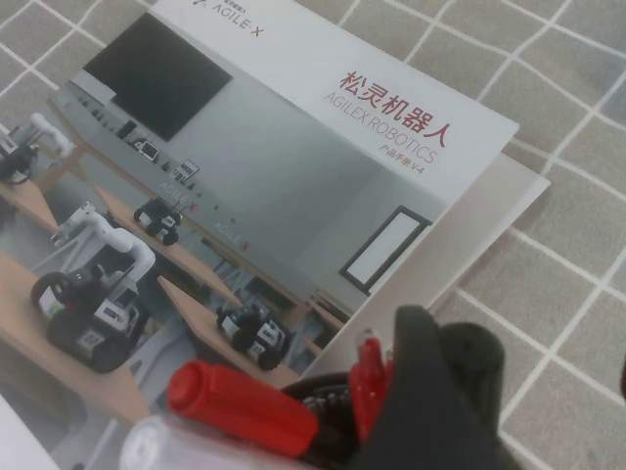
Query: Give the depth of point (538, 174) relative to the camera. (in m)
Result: 0.282
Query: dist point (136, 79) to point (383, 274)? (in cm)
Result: 17.5
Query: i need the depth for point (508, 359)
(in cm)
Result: 25.3
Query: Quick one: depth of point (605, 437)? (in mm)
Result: 234
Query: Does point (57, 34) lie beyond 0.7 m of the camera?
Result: No.
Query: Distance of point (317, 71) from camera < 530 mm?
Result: Yes.
